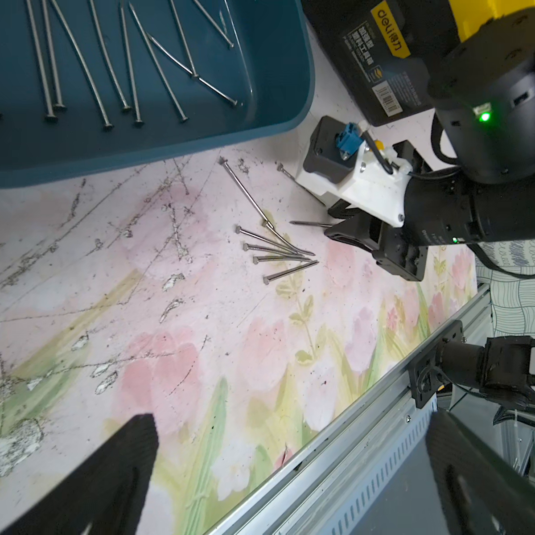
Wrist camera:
Input: Looking at this frame, how far are the fingertips from the dozen boxed nails at pixel <129, 70>, in inches?
Output: Approximately 8.9 inches.
